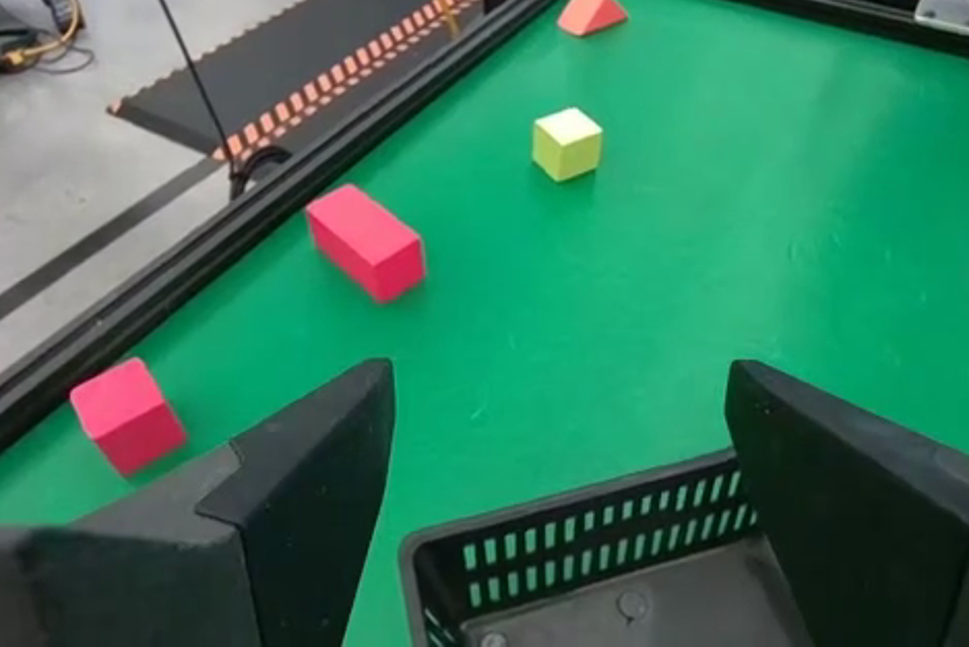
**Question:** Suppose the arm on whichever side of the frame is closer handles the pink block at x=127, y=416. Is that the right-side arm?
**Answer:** No

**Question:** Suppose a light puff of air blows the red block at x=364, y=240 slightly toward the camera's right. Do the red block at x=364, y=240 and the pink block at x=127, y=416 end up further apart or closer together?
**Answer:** Further apart

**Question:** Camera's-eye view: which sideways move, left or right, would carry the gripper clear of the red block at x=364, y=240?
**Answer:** Right

